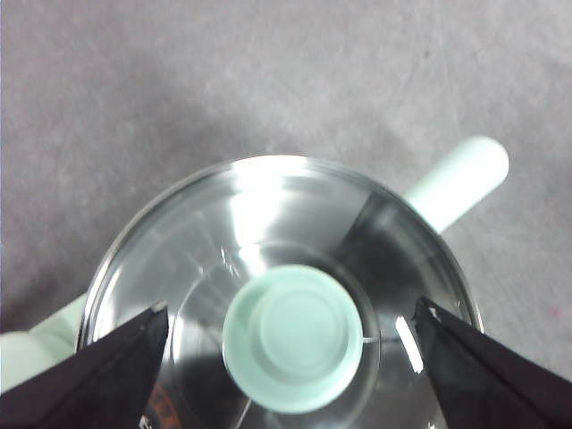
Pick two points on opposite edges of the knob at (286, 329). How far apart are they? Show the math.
True size ≈ 4.8 cm
Opposite edges: (255, 279), (331, 401)
Apparent size = √((331 - 255)² + (401 - 279)²) = 144 px
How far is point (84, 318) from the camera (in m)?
0.159
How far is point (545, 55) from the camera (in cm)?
40.9
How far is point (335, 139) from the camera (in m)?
0.358
